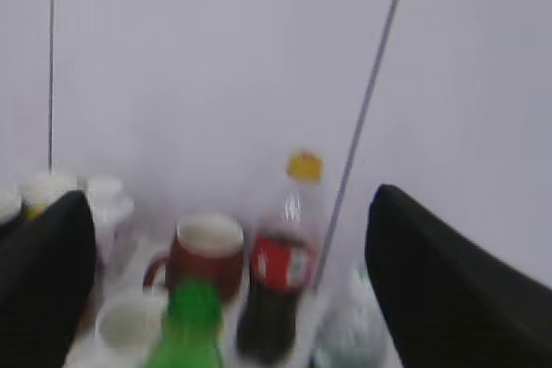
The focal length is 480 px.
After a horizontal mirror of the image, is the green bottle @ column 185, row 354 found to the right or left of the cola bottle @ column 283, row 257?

Right

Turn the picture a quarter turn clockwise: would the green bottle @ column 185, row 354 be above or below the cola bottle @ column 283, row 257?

Above

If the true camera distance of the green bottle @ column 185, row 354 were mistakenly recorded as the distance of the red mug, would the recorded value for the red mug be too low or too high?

Too low

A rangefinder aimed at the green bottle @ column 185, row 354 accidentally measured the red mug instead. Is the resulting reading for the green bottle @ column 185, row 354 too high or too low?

Too high

